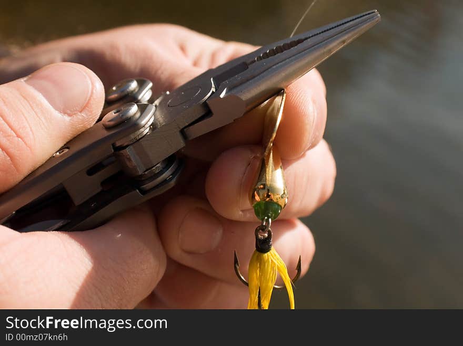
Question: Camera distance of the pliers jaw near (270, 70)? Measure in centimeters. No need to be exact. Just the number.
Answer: 17

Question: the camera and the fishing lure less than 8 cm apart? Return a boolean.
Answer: False

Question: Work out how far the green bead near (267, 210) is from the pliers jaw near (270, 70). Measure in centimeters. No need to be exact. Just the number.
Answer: 3

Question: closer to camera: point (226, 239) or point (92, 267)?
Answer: point (92, 267)

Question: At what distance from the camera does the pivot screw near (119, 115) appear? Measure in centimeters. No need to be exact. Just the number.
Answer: 18

